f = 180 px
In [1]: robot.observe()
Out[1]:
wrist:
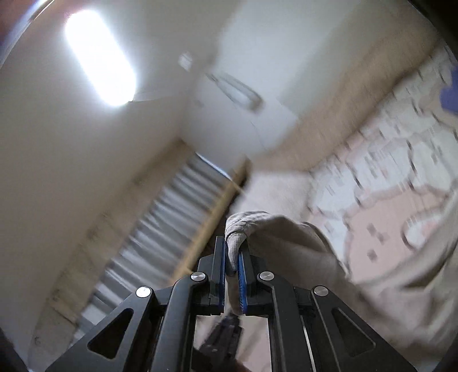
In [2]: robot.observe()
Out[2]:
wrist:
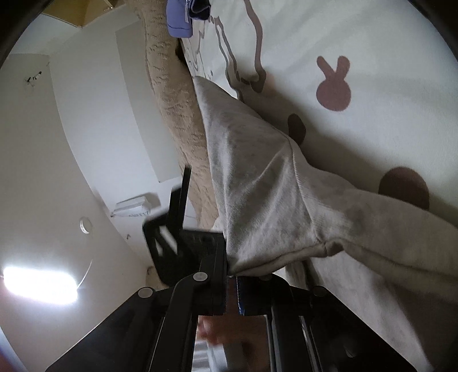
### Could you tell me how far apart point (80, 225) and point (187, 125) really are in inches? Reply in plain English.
Somewhere around 39.3 inches.

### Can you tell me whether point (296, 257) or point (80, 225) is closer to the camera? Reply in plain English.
Point (296, 257), it seems.

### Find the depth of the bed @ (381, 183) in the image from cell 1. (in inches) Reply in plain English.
About 16.4 inches from the camera.

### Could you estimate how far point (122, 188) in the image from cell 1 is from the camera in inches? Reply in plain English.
That's 45.8 inches.

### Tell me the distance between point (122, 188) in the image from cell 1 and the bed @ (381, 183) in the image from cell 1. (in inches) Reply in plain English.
Estimated: 59.3 inches.

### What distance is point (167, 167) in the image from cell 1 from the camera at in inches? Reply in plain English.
Its depth is about 56.4 inches.

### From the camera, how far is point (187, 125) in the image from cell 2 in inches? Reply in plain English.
Point (187, 125) in the image from cell 2 sits about 28.8 inches away.

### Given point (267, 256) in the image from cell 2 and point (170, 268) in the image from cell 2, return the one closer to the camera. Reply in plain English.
Point (267, 256) in the image from cell 2 is closer to the camera.

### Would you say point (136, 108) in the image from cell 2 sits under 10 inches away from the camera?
nope

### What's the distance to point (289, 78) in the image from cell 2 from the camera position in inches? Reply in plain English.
The camera is 2.8 inches from point (289, 78) in the image from cell 2.

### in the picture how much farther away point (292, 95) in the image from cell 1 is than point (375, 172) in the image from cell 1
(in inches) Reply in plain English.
Roughly 20.3 inches.

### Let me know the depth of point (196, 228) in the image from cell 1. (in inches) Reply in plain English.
It's 51.7 inches away.

